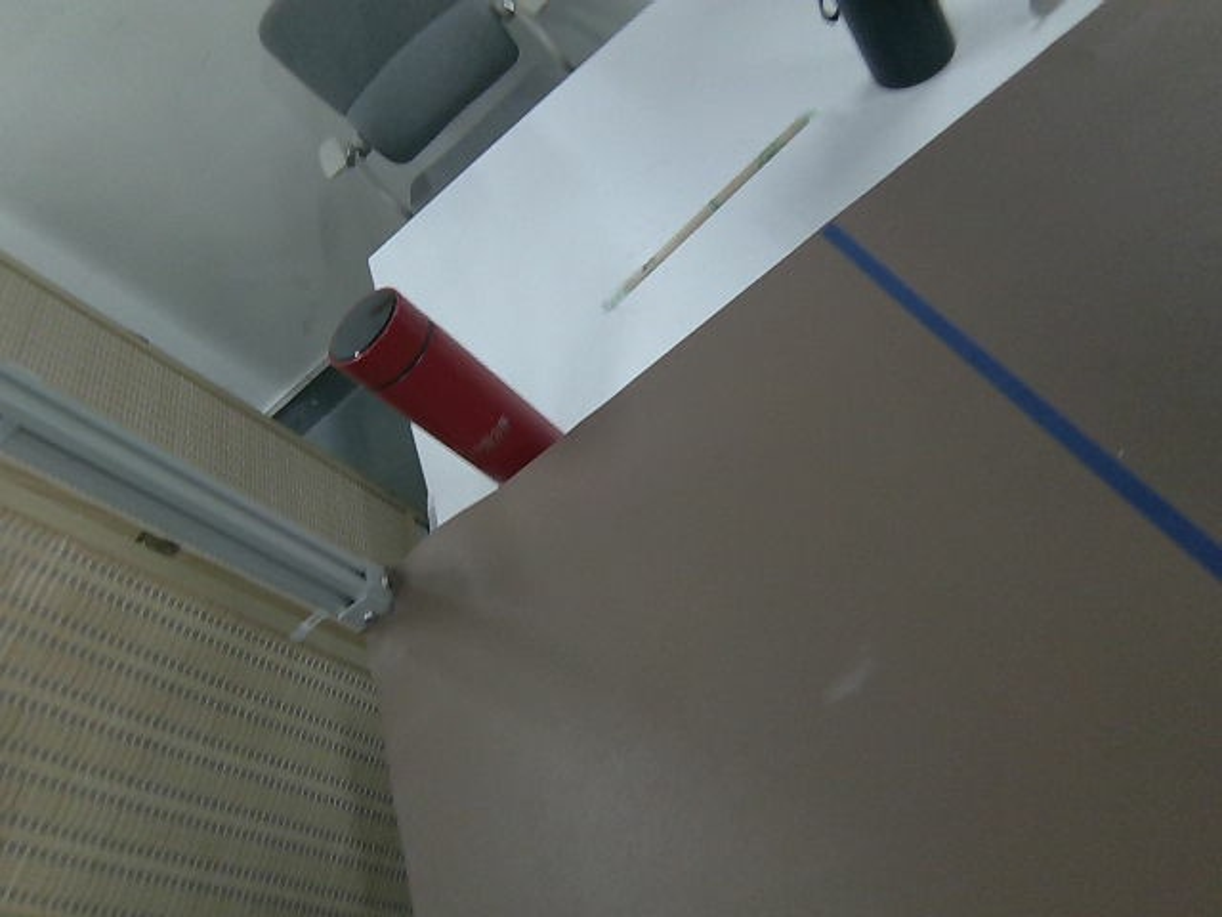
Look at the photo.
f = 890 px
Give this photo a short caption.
Tabletop with flask, stick and dark container
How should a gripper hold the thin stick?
Gently, around its middle
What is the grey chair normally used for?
It is normally used for sitting on.
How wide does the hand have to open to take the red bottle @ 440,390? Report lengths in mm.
60 mm
